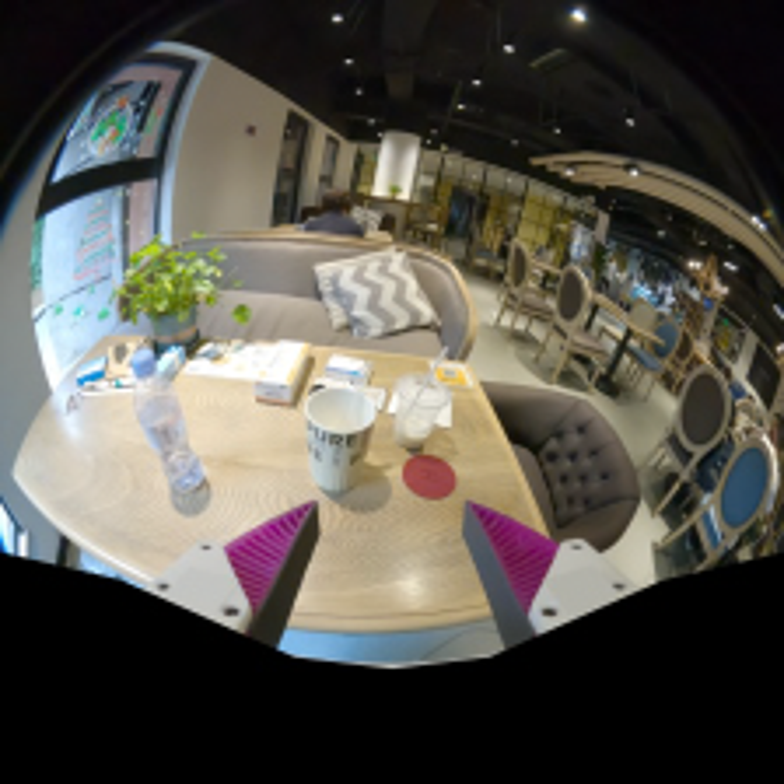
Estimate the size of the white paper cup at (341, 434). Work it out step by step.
Actual size ≈ 14.3 cm
Edges: (341, 390), (341, 491)
Apparent size = 491 - 390 = 101 px
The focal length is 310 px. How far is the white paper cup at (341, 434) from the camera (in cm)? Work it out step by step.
Depth = focal length · actual size / apparent size = 310 · 14.3 / 101 = 43.9 cm
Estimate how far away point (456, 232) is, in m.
5.639
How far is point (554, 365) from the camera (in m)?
2.750
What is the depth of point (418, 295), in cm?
137.3
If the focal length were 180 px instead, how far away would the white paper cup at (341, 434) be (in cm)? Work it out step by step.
Depth = focal length · actual size / apparent size = 180 · 14.3 / 101 = 25.5 cm
